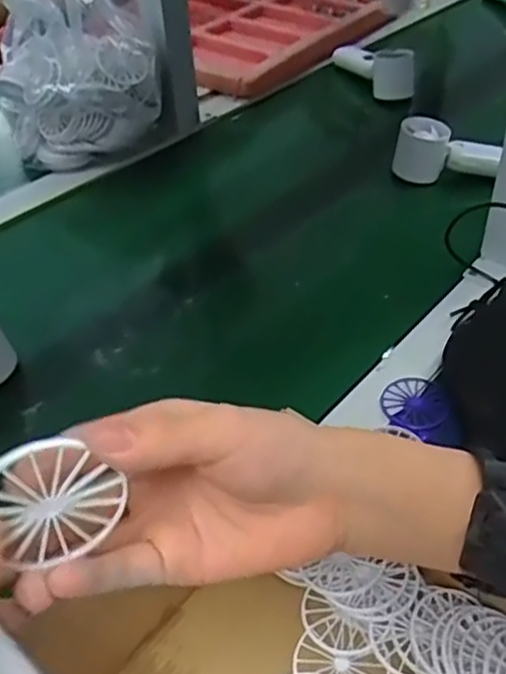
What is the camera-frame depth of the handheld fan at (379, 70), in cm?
92.5
